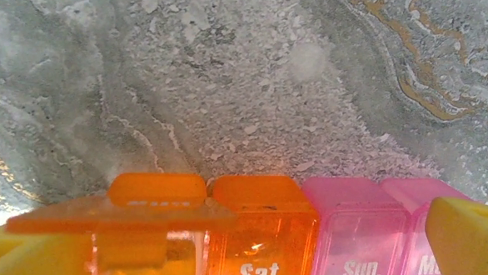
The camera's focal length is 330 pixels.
Is the pill box @ x=347, y=252 to the gripper's left or to its right?
right
